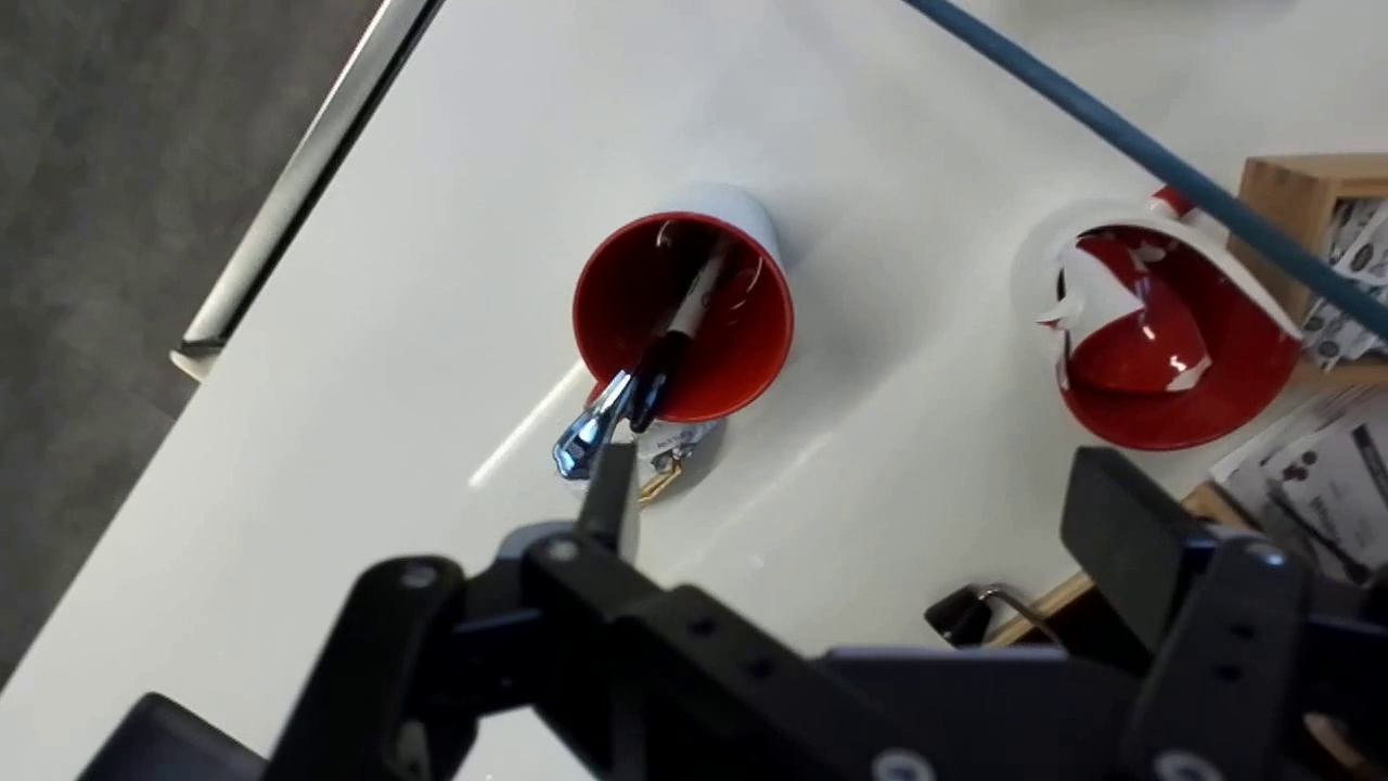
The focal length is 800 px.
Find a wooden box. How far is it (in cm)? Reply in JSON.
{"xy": [1282, 191], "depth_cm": 34.6}
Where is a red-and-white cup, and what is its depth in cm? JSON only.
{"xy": [1139, 424], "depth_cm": 33.0}
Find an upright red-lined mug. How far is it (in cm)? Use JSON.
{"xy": [748, 363], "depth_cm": 34.9}
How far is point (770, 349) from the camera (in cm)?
33.2
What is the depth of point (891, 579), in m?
0.493
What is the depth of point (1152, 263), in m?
0.366
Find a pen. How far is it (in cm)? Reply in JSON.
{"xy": [671, 340], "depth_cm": 35.8}
